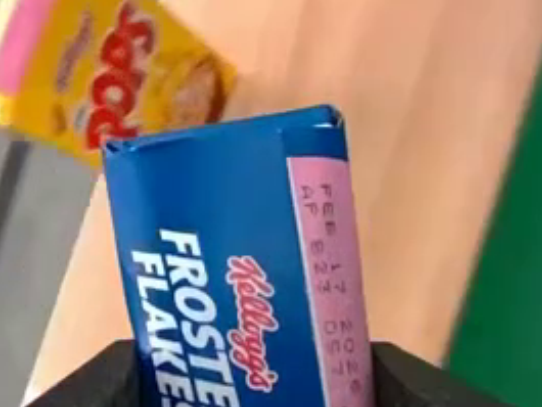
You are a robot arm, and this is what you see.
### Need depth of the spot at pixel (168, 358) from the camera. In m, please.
0.094 meters

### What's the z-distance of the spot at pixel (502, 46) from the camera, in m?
0.289 meters

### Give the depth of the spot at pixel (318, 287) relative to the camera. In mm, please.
95 millimeters

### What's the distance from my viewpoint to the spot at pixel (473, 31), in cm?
29.5 centimeters

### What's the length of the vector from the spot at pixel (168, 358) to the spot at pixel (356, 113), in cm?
22.7 centimeters

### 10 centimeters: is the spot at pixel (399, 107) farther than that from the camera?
yes

